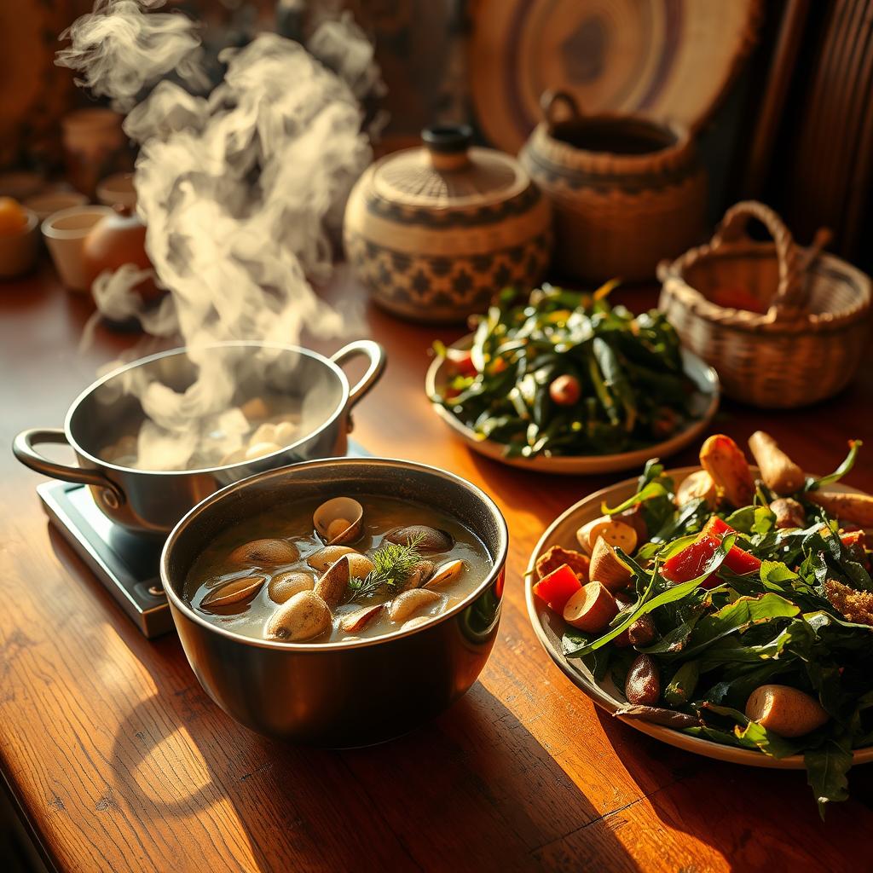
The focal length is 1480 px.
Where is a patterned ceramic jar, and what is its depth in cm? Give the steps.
Location: (445, 228)
Edge pixels: (346, 242), (548, 214)
Apparent size = √((548 - 346)² + (242 - 214)²) = 204 px
Physical size ≈ 19.4 cm
Distance = focal length × physical size / apparent size = 1480 × 19.4 / 204 = 140.7 cm
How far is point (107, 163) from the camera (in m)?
1.70
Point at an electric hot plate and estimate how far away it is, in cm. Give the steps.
Location: (118, 551)
Edge pixels: (47, 514), (157, 564)
Apparent size = √((157 - 47)² + (564 - 514)²) = 121 px
Physical size ≈ 8.5 cm
Distance = focal length × physical size / apparent size = 1480 × 8.5 / 121 = 104.0 cm
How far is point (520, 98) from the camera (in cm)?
178.7
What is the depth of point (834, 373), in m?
1.24
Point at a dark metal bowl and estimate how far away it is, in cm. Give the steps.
Location: (338, 669)
Edge pixels: (184, 646), (501, 588)
Apparent size = √((501 - 184)² + (646 - 588)²) = 322 px
Physical size ≈ 18.7 cm
Distance = focal length × physical size / apparent size = 1480 × 18.7 / 322 = 86.0 cm
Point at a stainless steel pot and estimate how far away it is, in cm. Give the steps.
Location: (178, 373)
Edge pixels: (26, 465), (383, 368)
Apparent size = √((383 - 26)² + (465 - 368)²) = 370 px
Physical size ≈ 26.1 cm
Distance = focal length × physical size / apparent size = 1480 × 26.1 / 370 = 104.4 cm
